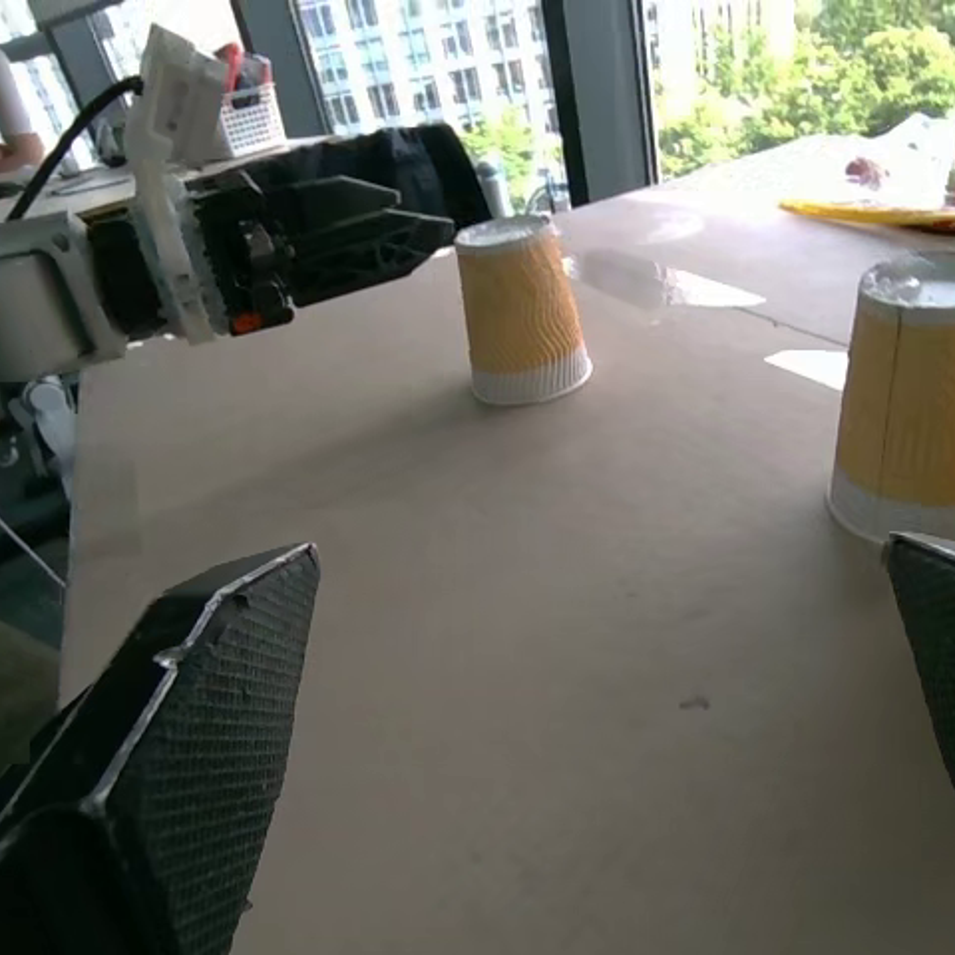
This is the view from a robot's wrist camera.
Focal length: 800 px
Prompt: What size is the cup near (528, 357) along its longest edge? Answer in millimetres. Answer in JSON.
Response: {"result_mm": 95}

Prompt: Does the cup near (528, 357) surpass 90 millimetres in width? Answer in JSON.
Response: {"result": false}

Prompt: Tell me how far into the scene the cup near (528, 357) sits, measured from the camera. Answer in millimetres. Answer in JSON.
Response: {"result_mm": 421}

